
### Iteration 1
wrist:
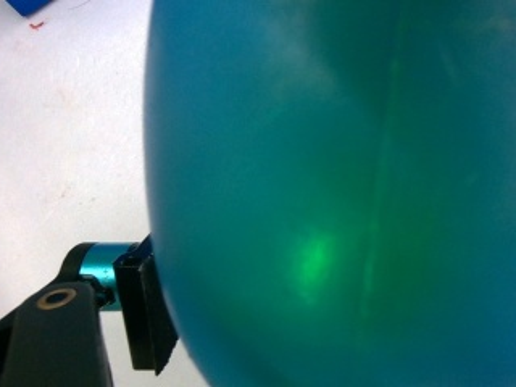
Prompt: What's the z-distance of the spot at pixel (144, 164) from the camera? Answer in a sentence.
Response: Looking through the camera, the spot at pixel (144, 164) is about 0.224 meters away.

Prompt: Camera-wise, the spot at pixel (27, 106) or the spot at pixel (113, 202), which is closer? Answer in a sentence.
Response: Comparing how far the spot at pixel (27, 106) and the spot at pixel (113, 202) are from the camera, the nearer is the spot at pixel (113, 202).

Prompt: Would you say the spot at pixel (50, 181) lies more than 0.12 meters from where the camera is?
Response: yes


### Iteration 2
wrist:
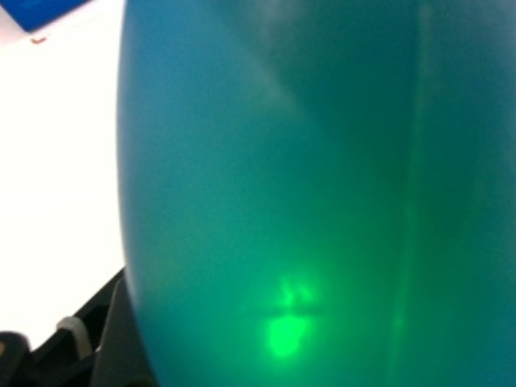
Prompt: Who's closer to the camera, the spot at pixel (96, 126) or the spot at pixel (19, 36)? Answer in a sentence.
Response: Comparing the spot at pixel (96, 126) with the spot at pixel (19, 36), the nearer to the camera is the spot at pixel (96, 126).

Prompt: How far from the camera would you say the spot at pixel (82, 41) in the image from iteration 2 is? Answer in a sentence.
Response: The range from the camera to the spot at pixel (82, 41) in the image from iteration 2 is 0.279 meters.

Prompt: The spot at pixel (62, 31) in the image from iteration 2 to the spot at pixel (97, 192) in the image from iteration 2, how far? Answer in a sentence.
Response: Measured point to point, the spot at pixel (62, 31) in the image from iteration 2 and the spot at pixel (97, 192) in the image from iteration 2 are 0.152 meters apart.

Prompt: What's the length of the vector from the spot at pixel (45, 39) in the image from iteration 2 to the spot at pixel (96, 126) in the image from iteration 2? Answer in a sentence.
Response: The spot at pixel (45, 39) in the image from iteration 2 and the spot at pixel (96, 126) in the image from iteration 2 sit about 0.103 meters from each other.

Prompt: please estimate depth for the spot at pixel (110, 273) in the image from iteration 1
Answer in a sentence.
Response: The z-distance from the camera to the spot at pixel (110, 273) in the image from iteration 1 is 0.075 meters.

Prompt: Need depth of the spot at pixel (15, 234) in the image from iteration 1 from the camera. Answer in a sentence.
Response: From the look of it, the spot at pixel (15, 234) in the image from iteration 1 is 0.225 meters from the camera.

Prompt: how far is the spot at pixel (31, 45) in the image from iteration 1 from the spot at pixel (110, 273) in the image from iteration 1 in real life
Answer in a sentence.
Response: Measured in 3D, the distance from the spot at pixel (110, 273) in the image from iteration 1 to the spot at pixel (31, 45) in the image from iteration 1 is 0.271 meters.

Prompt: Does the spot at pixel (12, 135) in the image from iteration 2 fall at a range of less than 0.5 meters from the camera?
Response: yes

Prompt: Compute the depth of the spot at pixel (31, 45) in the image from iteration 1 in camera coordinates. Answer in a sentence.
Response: Measured from the camera, the spot at pixel (31, 45) in the image from iteration 1 is 0.273 meters away.

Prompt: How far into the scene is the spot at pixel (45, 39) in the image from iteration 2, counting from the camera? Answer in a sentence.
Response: Seen from the camera, the spot at pixel (45, 39) in the image from iteration 2 lies at a depth of 0.286 meters.

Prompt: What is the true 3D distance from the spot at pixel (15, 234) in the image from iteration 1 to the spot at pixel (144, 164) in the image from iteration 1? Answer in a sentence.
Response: distance from the spot at pixel (15, 234) in the image from iteration 1 to the spot at pixel (144, 164) in the image from iteration 1 is roughly 0.087 meters

